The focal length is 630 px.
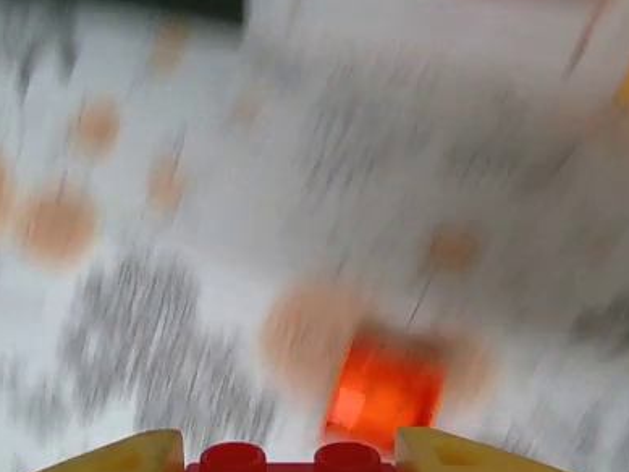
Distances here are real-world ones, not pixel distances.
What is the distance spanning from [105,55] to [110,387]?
12.6cm

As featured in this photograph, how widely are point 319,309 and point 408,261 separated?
0.035m

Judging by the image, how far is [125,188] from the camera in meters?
0.230

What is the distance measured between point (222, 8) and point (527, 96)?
11.4 cm

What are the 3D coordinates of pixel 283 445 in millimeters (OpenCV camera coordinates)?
(-10, 69, 210)

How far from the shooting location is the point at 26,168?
232mm

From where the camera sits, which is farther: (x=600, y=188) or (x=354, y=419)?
(x=600, y=188)

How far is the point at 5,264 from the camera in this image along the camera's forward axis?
0.738 feet

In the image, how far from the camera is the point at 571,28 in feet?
0.625

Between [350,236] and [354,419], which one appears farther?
[350,236]

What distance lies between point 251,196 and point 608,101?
0.133m

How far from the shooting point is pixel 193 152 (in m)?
0.232

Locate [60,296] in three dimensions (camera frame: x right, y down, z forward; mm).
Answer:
(-91, 22, 222)

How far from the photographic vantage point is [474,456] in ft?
0.268

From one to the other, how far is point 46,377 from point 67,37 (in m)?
0.131

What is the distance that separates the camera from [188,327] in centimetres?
21.9

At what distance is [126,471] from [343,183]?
161 millimetres

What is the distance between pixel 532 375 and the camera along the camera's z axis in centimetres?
21.2

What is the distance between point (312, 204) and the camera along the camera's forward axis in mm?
226

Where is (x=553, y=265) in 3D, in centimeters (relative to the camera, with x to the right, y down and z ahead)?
(8.1, 1.0, 21.9)
